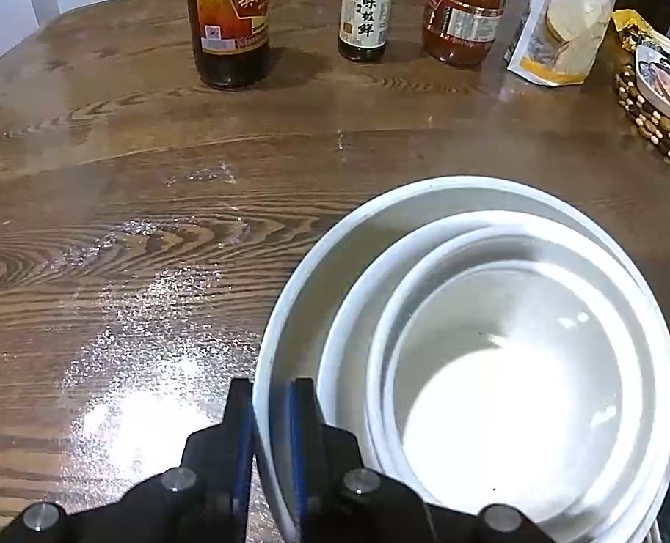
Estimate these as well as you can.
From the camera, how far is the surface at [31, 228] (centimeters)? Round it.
24
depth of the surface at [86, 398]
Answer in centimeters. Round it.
19
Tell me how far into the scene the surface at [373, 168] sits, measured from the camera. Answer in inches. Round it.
12
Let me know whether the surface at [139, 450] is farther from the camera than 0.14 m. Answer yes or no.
yes
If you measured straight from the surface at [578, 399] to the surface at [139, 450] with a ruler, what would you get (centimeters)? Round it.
19
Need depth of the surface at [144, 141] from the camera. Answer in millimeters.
291
